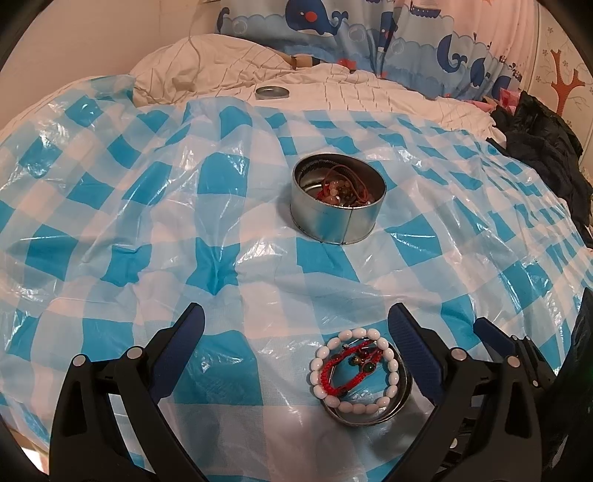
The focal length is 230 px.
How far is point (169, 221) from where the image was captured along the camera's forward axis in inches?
8.43

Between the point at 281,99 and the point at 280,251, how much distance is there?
51.7 centimetres

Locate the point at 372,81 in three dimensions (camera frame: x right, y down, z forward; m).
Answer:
(0.327, -0.670, 0.743)

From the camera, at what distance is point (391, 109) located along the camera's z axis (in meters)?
0.596

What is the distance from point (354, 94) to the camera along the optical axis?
2.043 feet

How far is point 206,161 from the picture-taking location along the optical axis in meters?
0.243

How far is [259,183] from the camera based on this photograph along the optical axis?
0.833ft

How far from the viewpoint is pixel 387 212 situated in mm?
259

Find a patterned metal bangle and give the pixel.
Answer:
(401,393)

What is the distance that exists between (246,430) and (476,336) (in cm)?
20.2

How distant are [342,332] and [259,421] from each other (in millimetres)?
84

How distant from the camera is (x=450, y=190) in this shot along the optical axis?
275mm

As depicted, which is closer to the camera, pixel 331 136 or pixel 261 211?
pixel 261 211

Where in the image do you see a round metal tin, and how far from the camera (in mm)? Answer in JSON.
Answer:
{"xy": [337, 207], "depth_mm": 195}

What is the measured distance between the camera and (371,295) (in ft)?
0.573

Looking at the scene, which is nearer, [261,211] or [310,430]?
[310,430]

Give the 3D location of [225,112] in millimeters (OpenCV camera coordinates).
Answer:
(-104, -195, 294)

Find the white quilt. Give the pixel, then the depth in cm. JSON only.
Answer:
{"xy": [333, 88], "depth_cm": 63.7}

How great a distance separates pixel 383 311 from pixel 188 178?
0.239 m

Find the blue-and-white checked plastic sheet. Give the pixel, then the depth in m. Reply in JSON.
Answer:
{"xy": [111, 207], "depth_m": 0.208}

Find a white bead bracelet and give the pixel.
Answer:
[353,370]

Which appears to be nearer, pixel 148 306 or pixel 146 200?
pixel 148 306
